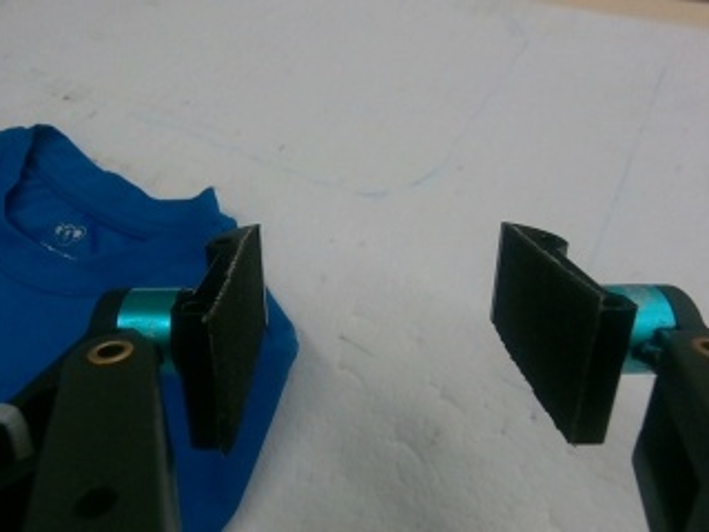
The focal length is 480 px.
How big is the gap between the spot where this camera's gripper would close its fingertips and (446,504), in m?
0.067

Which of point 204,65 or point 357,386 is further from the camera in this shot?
point 204,65

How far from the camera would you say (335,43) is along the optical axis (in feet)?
0.982

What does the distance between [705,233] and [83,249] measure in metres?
0.248

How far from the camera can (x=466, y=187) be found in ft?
0.695

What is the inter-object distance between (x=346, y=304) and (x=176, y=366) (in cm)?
10.4

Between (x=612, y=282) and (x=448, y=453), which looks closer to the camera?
(x=448, y=453)

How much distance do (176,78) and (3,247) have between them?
145 mm

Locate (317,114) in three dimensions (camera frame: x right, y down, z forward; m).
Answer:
(-0.019, -0.080, 0.253)

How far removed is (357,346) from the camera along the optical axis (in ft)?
0.547

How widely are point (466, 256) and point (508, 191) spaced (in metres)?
0.041

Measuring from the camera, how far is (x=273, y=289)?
0.184 meters

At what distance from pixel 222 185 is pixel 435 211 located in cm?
9.9

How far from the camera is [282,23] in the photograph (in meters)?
0.323

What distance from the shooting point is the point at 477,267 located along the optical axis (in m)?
0.184

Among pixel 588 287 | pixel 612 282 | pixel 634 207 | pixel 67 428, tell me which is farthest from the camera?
pixel 634 207

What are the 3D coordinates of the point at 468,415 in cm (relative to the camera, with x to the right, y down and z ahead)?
(3.5, 4.6, 15.0)

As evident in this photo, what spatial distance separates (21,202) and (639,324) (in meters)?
0.255

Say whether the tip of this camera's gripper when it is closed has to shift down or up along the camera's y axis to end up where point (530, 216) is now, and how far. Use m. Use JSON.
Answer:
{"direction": "up", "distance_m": 0.027}

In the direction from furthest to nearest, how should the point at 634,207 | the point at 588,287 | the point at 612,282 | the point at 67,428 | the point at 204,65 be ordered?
the point at 204,65, the point at 634,207, the point at 612,282, the point at 588,287, the point at 67,428

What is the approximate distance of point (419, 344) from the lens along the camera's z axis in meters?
0.166

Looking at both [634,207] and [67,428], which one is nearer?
[67,428]

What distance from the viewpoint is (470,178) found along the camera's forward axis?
0.215 metres

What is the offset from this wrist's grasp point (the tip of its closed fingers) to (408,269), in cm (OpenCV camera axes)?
(1.7, -0.5, 7.3)

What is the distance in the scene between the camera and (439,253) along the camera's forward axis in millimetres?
190

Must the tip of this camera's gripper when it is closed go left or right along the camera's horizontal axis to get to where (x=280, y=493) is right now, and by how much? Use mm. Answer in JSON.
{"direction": "left", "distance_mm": 25}

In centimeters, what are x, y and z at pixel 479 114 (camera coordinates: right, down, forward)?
(6.2, -7.6, 24.3)
